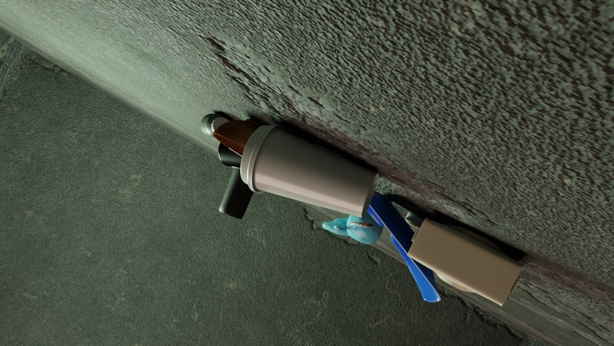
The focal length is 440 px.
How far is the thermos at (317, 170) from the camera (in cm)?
77.6
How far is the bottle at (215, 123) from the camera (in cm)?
108.8
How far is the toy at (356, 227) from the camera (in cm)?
131.7
